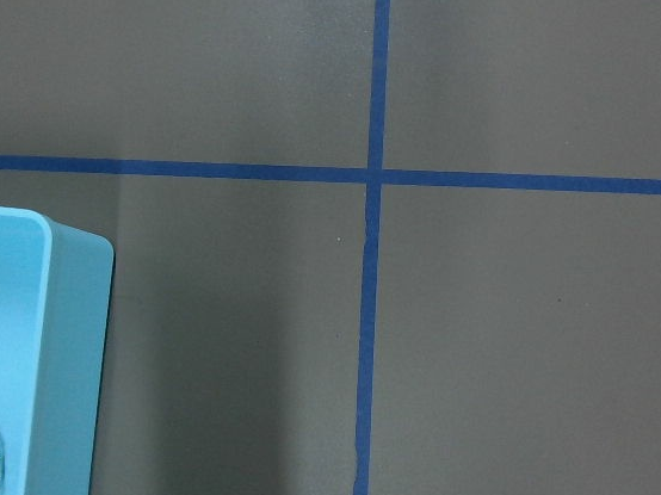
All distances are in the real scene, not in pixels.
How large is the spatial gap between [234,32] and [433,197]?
18.0 cm

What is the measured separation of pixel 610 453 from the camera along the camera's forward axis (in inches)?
14.68

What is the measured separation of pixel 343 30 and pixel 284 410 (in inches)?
10.45

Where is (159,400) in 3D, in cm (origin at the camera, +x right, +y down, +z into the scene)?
(-11.8, 10.5, 37.8)

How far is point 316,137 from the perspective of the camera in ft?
1.244

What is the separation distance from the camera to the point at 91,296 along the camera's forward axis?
1.123 ft

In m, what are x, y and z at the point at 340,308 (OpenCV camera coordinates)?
(0.007, 0.041, 0.377)

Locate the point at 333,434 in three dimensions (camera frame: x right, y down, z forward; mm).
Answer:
(2, 127, 376)

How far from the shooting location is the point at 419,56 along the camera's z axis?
0.379m

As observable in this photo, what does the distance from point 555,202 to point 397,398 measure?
0.171 meters

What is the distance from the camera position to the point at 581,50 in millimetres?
377

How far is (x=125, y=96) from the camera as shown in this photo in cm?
38.2

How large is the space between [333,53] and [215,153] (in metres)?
0.108

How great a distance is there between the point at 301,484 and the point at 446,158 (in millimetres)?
243

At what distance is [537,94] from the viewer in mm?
377

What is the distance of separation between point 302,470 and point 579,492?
185 mm

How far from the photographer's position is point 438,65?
379 millimetres

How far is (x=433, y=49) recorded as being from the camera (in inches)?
14.92
